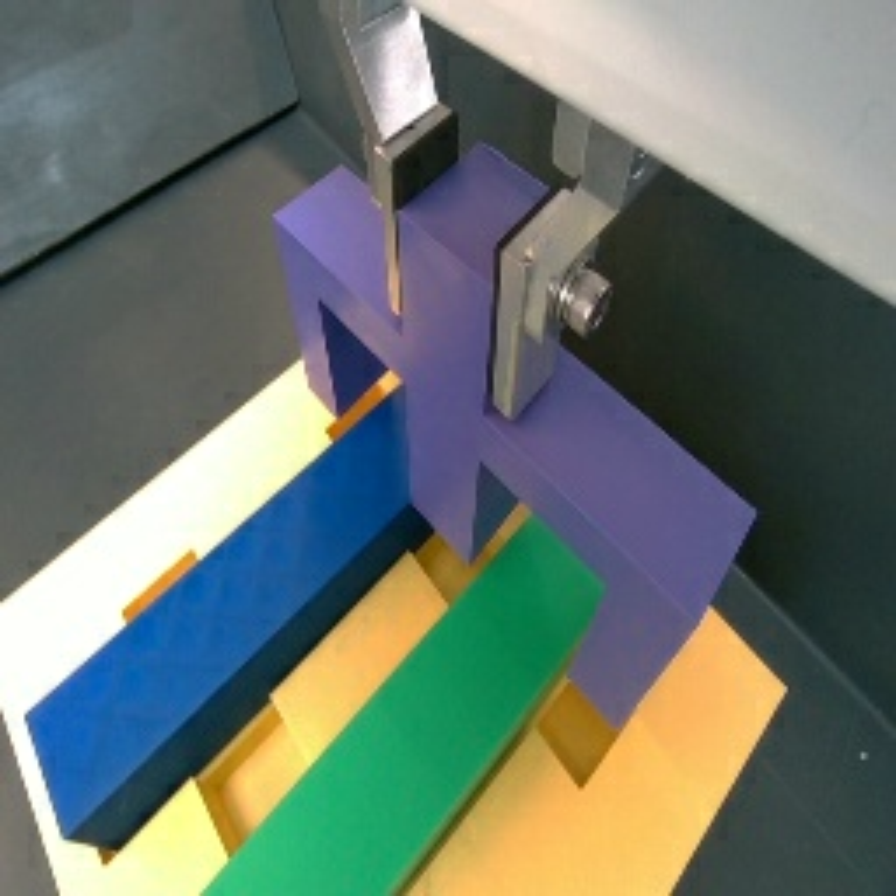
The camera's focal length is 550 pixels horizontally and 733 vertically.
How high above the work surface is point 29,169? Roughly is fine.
Its height is 32 millimeters.
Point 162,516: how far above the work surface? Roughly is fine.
Its height is 53 millimeters.
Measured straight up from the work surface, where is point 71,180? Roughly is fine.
It's 22 millimeters up.
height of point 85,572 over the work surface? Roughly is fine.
Its height is 53 millimeters.
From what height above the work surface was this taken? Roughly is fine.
The camera is at 266 millimeters.
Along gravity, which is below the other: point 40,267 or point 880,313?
It's point 40,267.
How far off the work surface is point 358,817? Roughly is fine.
It's 81 millimeters up.
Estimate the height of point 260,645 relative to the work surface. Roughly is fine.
It's 79 millimeters up.
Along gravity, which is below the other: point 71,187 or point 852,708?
Point 852,708 is lower.
